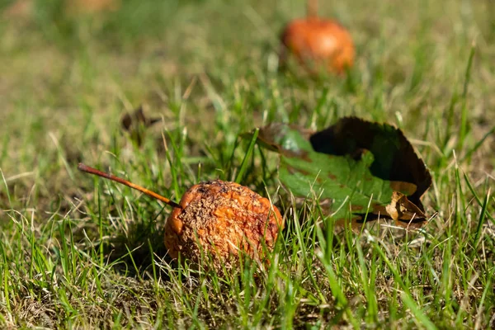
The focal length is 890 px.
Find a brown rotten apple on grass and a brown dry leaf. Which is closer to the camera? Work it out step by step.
Brown rotten apple on grass: pixel (216, 221), depth ~ 23.2 cm
Brown dry leaf: pixel (352, 170), depth ~ 26.4 cm
Comparison: 23.2 < 26.4
Answer: brown rotten apple on grass
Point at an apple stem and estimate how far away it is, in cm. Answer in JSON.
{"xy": [127, 184], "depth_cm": 23.9}
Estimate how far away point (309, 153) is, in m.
0.271
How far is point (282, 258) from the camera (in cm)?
23.6
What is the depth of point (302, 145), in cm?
27.3
